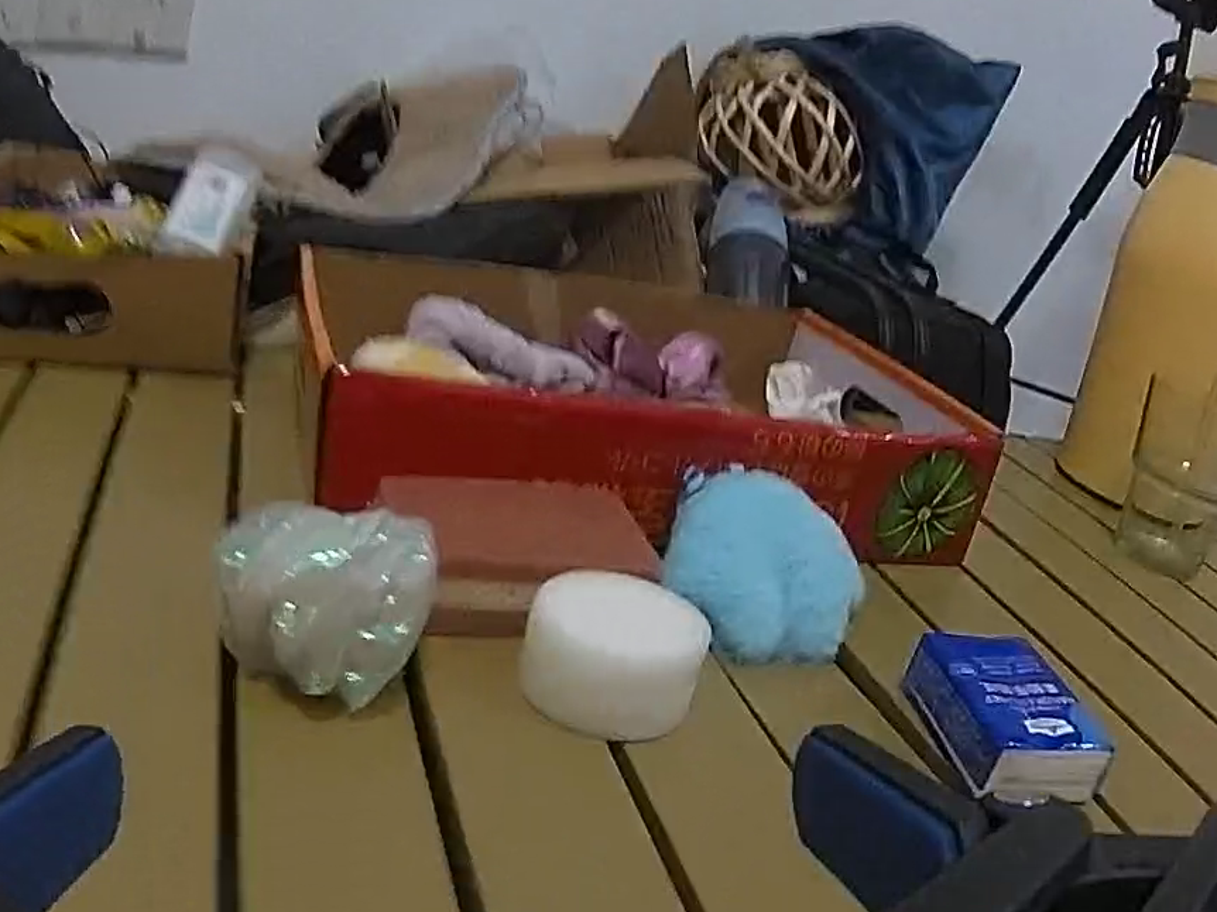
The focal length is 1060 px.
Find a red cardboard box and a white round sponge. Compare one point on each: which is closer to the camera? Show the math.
Red cardboard box: pixel (657, 470), depth ≈ 43.6 cm
White round sponge: pixel (614, 654), depth ≈ 31.6 cm
Comparison: 31.6 < 43.6
Closer: white round sponge
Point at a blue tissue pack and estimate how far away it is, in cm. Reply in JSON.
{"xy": [1005, 710], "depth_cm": 32.1}
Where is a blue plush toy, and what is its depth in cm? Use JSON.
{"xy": [763, 566], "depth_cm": 40.0}
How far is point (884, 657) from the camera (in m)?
0.40
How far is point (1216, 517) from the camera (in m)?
0.51
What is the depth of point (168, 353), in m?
0.58
